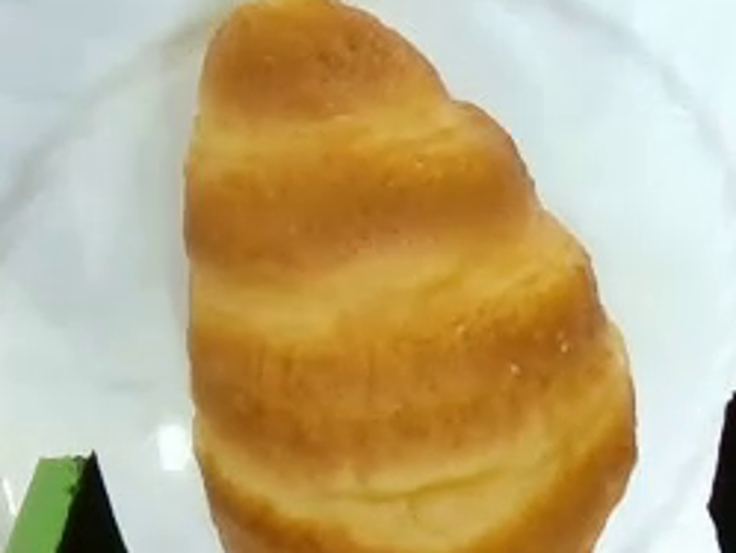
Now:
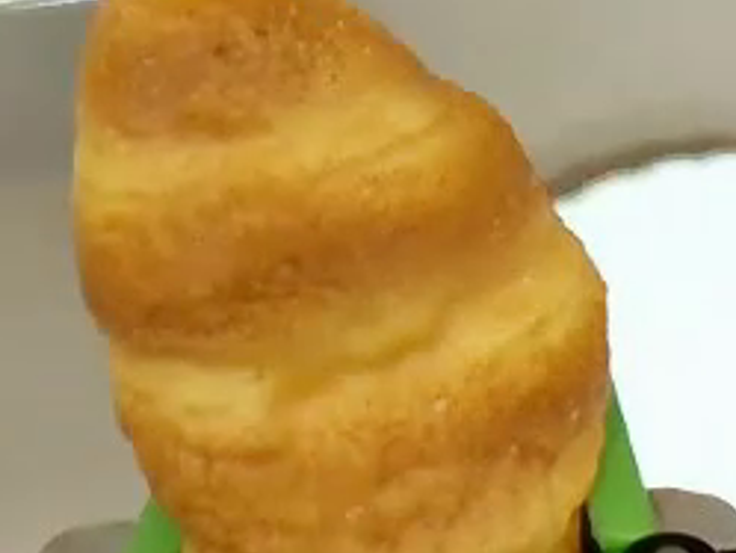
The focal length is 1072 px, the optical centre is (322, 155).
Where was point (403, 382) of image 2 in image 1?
moved
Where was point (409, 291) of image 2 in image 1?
moved
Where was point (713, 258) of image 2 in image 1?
out of view
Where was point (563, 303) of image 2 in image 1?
on the gripper
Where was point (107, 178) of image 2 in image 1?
moved
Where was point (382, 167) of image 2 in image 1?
moved
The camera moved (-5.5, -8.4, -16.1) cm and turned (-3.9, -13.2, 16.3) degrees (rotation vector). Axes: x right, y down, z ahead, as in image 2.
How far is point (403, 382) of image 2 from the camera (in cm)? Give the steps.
Match in image 1: it moved, so can't triangulate
Depth ≈ 9.7 cm
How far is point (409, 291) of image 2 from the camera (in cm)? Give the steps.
Match in image 1: it moved, so can't triangulate
Depth ≈ 9.7 cm
